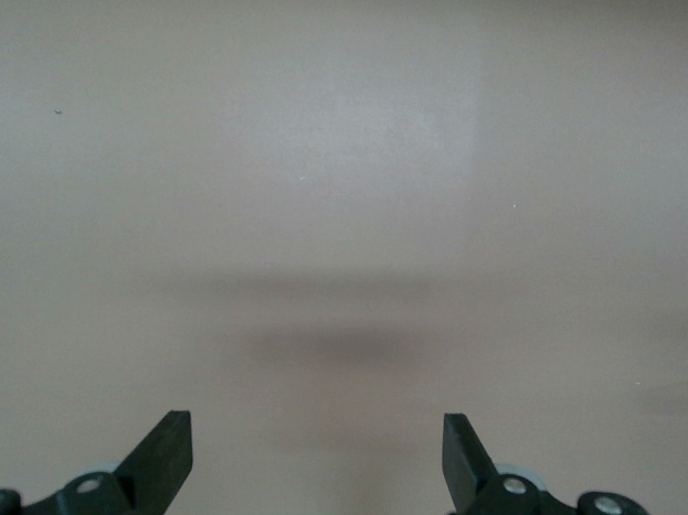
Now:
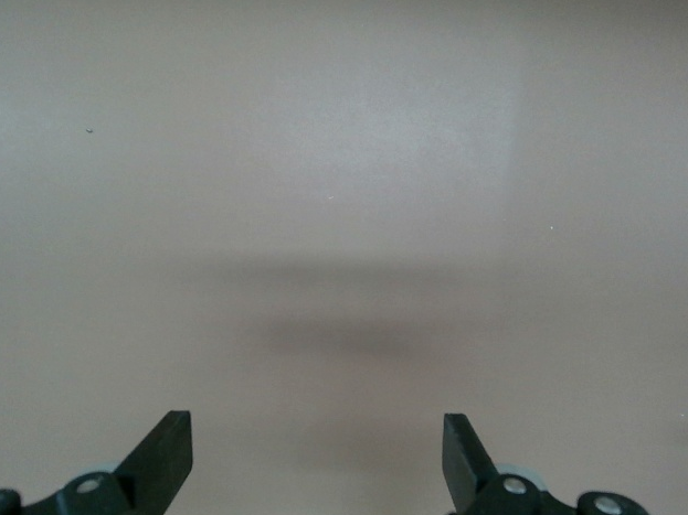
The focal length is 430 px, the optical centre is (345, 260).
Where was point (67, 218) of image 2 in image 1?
[37, 202]
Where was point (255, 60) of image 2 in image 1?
[226, 43]
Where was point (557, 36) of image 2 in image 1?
[515, 23]
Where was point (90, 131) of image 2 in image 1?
[59, 114]
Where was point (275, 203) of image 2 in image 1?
[248, 184]
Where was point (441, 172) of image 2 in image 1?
[408, 153]
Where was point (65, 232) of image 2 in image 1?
[35, 215]
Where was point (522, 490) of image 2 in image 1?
on the gripper
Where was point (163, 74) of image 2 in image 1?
[135, 57]
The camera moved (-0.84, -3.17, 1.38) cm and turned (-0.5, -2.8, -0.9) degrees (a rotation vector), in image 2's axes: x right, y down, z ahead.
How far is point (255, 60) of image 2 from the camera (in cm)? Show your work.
In image 1: (226, 43)
Lens distortion: small
Without the rotation = (226, 43) rotated by (0.5, 2.8, 0.9) degrees = (251, 39)
Disparity in y = 39 - 60 = -21 px
Pixels from centre = 39 - 260 = -221 px
Depth = (focal length * move down - pixels from centre * move ahead) / disparity = (430 * (-3.17) - (-221) * 1.38) / (-21) = (-1363.1 - (-304.98)) / (-21) = -1058.12 / (-21) = 50.4 cm
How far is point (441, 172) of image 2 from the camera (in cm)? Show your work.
In image 1: (408, 153)
Lens distortion: small
Without the rotation = (408, 153) rotated by (0.5, 2.8, 0.9) degrees = (432, 149)
Disparity in y = 149 - 172 = -23 px
Pixels from centre = 149 - 260 = -111 px
Depth = (focal length * move down - pixels from centre * move ahead) / disparity = (430 * (-3.17) - (-111) * 1.38) / (-23) = (-1363.1 - (-153.18)) / (-23) = -1209.92 / (-23) = 52.6 cm
